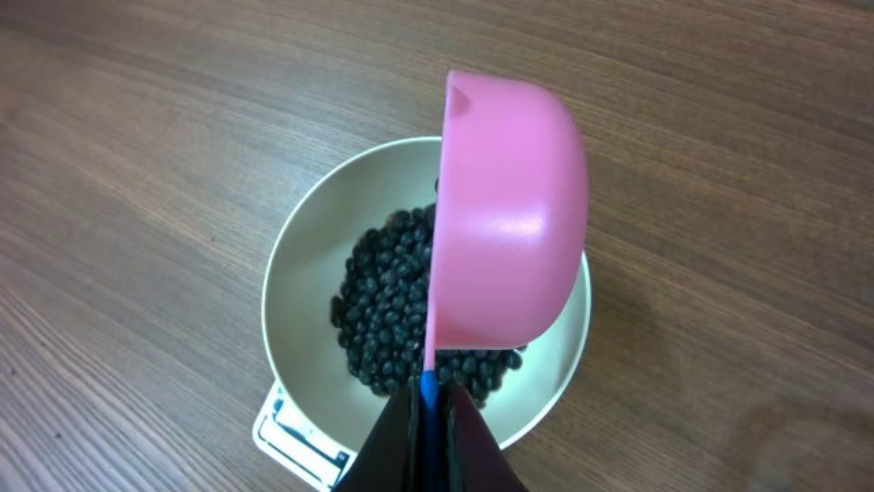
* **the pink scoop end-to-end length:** 0.061 m.
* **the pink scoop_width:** 0.032 m.
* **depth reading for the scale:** 0.299 m.
